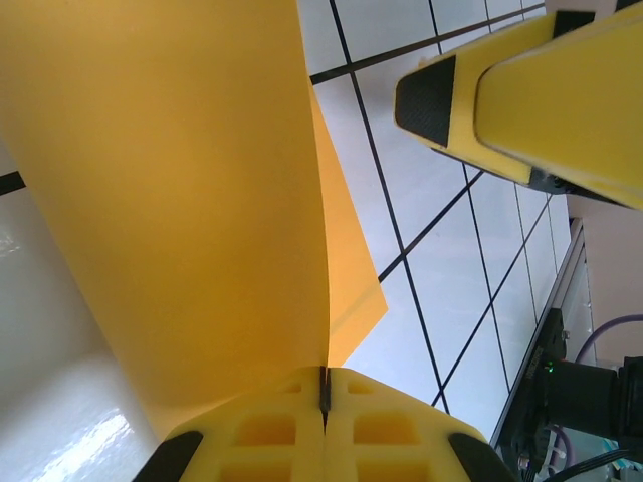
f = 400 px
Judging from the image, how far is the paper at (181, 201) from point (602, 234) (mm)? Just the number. 669
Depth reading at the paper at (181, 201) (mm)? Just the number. 122
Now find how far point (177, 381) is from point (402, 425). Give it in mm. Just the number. 80
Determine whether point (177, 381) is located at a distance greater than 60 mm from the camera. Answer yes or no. yes
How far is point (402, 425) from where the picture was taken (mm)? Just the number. 69
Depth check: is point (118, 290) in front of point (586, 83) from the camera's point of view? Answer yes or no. no
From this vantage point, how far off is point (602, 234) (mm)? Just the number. 597
